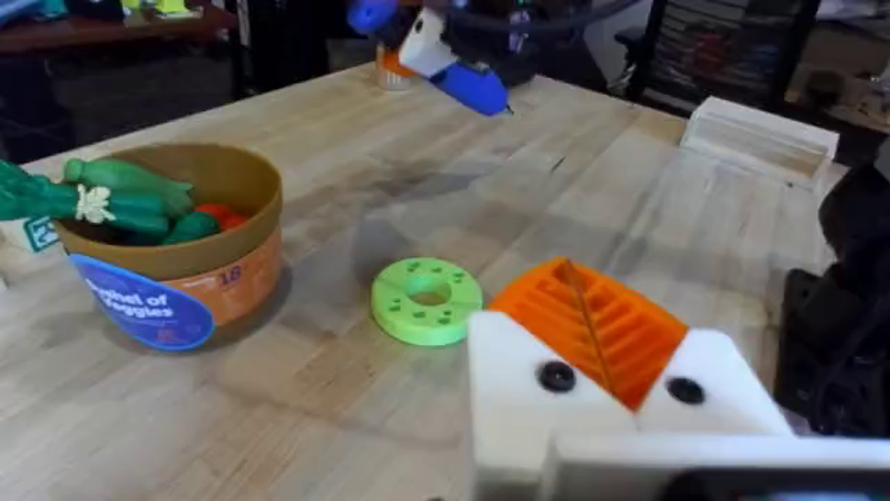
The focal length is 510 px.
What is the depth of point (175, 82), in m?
2.940
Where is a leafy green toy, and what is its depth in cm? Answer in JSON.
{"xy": [109, 173], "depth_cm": 33.8}
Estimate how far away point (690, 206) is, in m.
0.617
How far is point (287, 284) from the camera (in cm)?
42.0
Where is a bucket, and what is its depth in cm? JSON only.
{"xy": [181, 292], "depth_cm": 30.6}
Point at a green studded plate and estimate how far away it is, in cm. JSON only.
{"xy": [424, 290], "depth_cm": 41.7}
